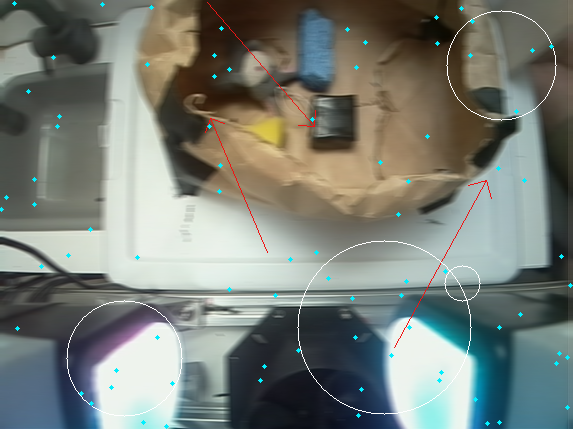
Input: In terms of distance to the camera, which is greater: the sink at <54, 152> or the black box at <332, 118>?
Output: the sink
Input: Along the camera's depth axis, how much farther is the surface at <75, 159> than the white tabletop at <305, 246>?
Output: 7.9 cm
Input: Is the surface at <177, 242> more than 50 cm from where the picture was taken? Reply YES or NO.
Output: NO
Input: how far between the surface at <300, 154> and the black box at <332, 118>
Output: 4.4 cm
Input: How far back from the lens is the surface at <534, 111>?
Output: 28.5 cm
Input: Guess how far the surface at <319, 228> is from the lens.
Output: 28.6 cm
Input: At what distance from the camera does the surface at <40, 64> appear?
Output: 32.0 cm
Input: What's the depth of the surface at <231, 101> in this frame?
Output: 29.4 cm
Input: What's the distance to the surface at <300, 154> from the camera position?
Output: 29.1 cm
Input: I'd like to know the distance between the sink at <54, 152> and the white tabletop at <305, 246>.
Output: 34.6 cm
